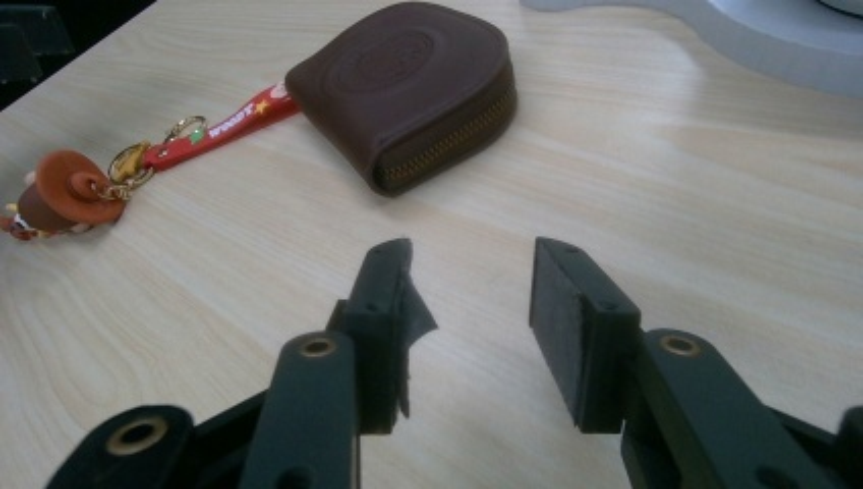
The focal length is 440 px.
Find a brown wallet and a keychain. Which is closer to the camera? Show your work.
Brown wallet: at (404, 90), depth ≈ 18.6 cm
Keychain: at (74, 198), depth ≈ 22.7 cm
Compare the depths: 18.6 < 22.7
Closer: brown wallet
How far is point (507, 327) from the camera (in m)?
0.140
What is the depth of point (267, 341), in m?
0.165
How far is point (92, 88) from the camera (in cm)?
37.1
